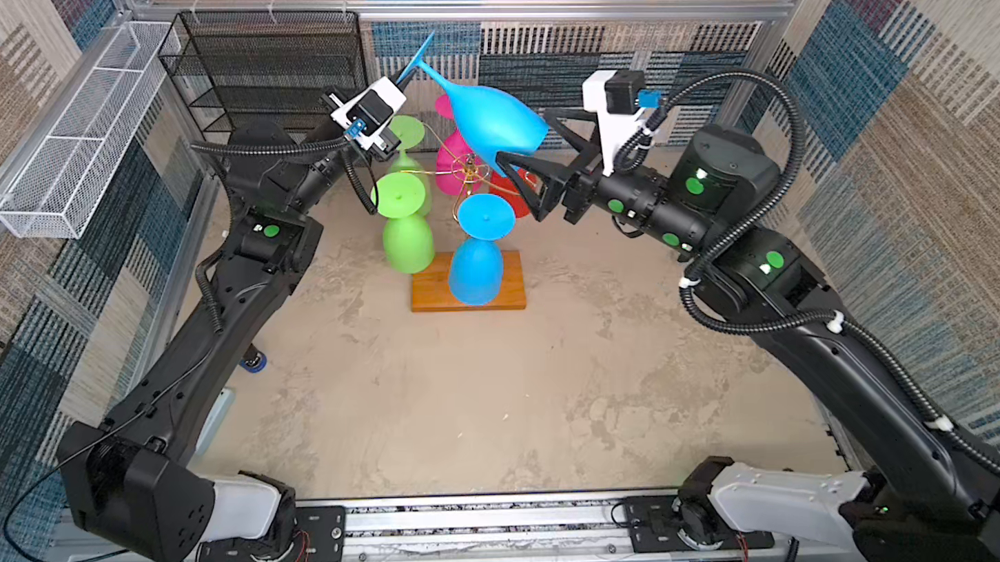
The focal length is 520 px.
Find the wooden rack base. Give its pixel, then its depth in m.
(428, 295), 0.969 m
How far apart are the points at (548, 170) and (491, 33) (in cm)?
62.7
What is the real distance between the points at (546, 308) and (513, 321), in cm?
7.0
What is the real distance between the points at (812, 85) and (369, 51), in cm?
81.9
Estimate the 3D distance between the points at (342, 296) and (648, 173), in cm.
66.4
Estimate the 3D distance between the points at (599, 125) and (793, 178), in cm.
15.6
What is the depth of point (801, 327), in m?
0.416
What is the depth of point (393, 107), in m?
0.488
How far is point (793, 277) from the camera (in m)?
0.442
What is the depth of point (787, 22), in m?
0.979
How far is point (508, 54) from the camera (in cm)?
106.8
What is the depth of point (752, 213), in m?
0.414
